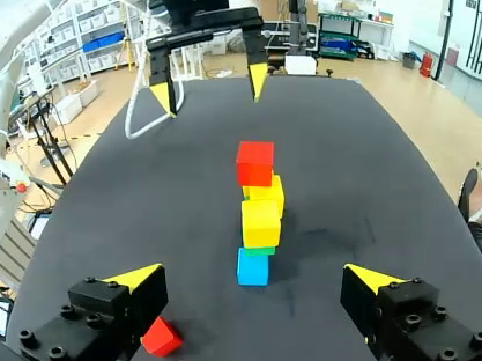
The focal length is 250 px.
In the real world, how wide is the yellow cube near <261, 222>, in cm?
3.0 cm.
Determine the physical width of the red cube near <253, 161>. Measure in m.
0.029 m.
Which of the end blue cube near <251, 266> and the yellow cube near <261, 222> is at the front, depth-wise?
The yellow cube.
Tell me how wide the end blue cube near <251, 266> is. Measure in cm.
2.9 cm.
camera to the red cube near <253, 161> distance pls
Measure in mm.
205 mm.
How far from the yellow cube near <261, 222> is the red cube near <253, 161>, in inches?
2.0 in.
